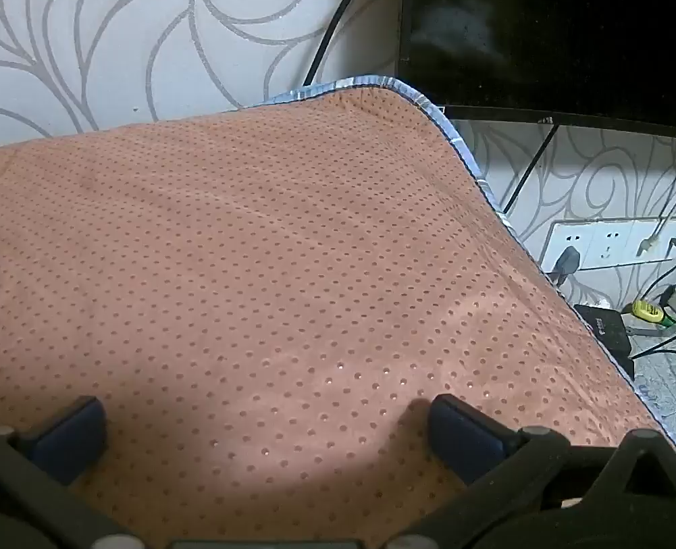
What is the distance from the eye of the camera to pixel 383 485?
14.1cm

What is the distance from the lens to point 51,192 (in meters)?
0.27

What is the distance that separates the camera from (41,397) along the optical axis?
0.499 ft

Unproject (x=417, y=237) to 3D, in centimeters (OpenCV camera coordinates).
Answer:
(4.0, -1.9, 25.3)

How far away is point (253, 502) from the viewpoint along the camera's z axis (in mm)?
133

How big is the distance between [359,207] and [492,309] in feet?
0.32

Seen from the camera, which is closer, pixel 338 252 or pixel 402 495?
pixel 402 495

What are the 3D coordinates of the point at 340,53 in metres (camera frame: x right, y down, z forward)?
(0.008, -0.212, 0.450)

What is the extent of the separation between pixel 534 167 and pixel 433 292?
450 mm

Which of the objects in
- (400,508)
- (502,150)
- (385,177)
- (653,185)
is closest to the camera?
(400,508)

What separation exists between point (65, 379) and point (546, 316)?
8.19 inches

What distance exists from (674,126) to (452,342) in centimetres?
52.1

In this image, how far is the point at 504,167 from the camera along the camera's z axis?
0.58 metres

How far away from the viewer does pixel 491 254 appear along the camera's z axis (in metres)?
0.25

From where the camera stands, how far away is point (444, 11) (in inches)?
14.51

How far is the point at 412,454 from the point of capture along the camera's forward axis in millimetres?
151

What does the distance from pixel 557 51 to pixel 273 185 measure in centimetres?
31.5

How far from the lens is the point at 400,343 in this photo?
0.19 m

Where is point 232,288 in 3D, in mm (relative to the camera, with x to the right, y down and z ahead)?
(-45, 6, 211)

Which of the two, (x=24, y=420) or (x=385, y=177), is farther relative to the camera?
(x=385, y=177)

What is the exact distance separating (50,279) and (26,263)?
2.3 cm

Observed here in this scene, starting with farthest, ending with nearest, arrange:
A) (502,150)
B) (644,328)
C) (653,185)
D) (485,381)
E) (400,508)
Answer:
(644,328)
(653,185)
(502,150)
(485,381)
(400,508)

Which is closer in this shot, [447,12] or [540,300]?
[540,300]
